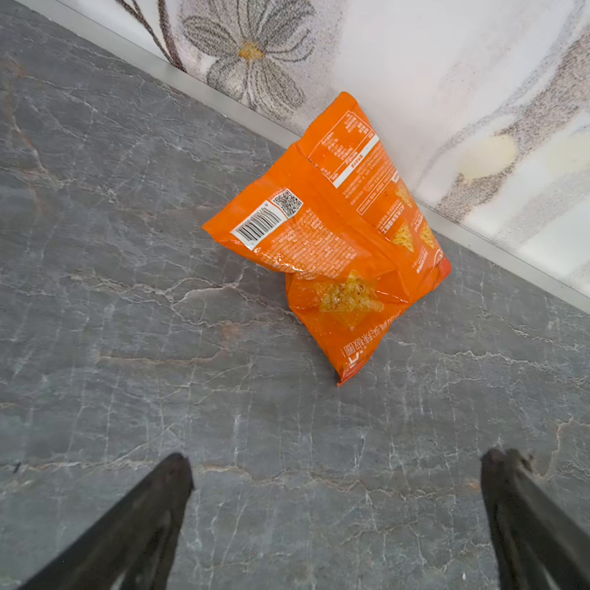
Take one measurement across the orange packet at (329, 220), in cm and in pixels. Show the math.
Physical size ≈ 12.3 cm
Edges: (277, 161), (406, 308)
Size in pixels = √((406 - 277)² + (308 - 161)²) = 196 px
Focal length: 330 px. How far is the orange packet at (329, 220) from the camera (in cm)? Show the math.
Distance from the camera = focal length · physical size / size in pixels = 330 · 12.3 / 196 = 20.7 cm
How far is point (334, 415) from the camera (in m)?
0.210
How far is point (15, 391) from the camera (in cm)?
15.9
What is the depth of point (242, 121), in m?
0.270
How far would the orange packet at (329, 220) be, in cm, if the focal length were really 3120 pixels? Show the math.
Distance from the camera = focal length · physical size / size in pixels = 3120 · 12.3 / 196 = 195.8 cm
